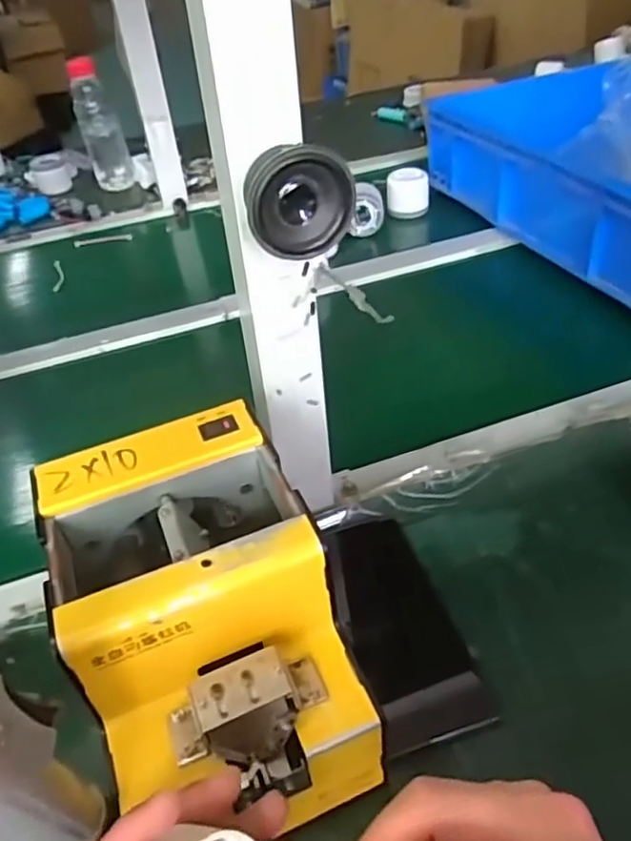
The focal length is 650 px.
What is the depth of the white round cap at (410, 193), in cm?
93.2
